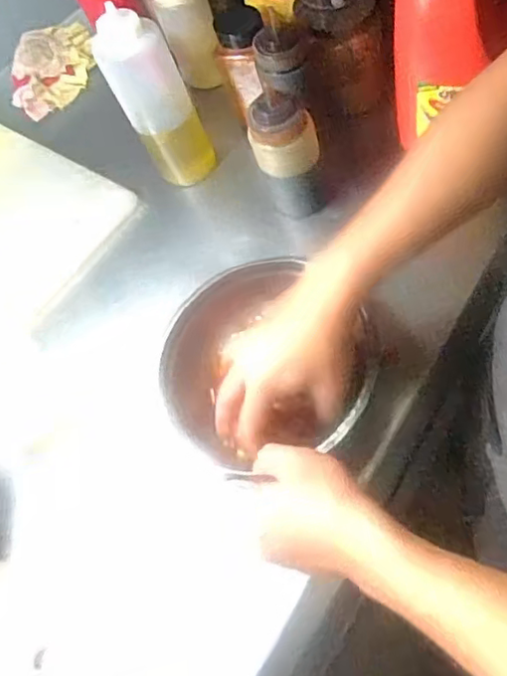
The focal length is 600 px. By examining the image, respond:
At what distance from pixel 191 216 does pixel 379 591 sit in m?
0.469

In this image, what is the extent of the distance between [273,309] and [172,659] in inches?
11.20

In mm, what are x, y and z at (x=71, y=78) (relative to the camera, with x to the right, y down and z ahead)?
(-262, -387, 887)

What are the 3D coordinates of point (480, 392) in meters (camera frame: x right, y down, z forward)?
(0.229, 0.050, 0.597)

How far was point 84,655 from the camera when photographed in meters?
0.573

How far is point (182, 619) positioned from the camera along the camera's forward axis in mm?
583

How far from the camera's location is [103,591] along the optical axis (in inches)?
23.49

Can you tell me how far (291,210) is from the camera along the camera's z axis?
2.242ft

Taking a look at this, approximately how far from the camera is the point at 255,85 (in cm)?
68.0

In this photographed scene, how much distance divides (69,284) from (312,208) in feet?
0.914

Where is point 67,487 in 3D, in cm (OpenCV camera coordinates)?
(-15.8, 12.1, 62.9)

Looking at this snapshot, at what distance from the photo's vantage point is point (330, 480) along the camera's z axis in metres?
0.459

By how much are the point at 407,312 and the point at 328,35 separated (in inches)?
12.67

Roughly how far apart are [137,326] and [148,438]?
11.8 cm

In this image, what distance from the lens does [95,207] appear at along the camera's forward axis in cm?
75.2

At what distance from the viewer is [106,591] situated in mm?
596

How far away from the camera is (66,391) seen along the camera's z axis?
0.662m

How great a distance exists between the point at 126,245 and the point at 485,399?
434mm
